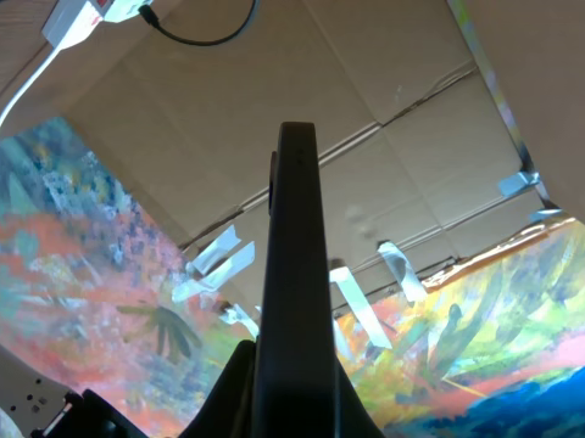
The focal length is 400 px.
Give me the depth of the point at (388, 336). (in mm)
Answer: It's roughly 1191 millimeters from the lens.
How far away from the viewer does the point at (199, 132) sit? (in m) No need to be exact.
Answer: Roughly 0.90 meters from the viewpoint.
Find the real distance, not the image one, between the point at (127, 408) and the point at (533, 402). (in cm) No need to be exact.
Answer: 141 centimeters
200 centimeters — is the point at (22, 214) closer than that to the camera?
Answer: yes
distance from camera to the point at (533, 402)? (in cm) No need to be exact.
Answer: About 129 centimeters from the camera.
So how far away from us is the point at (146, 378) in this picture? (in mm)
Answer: It's 1375 millimeters away.
